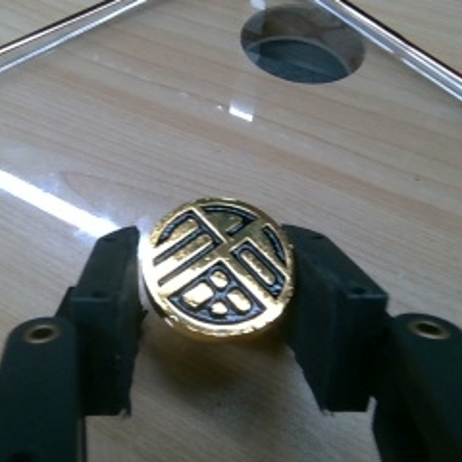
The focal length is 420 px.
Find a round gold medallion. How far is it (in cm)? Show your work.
Position in the image: (216, 262)
Edge pixels: (143, 268), (291, 268)
Size in pixels = 291 - 143 = 148 px
Physical size ≈ 2.9 cm
Distance = focal length × physical size / size in pixels = 420 × 2.9 / 148 = 8.2 cm
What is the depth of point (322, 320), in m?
0.074
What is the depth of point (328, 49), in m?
0.173
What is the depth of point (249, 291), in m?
0.079
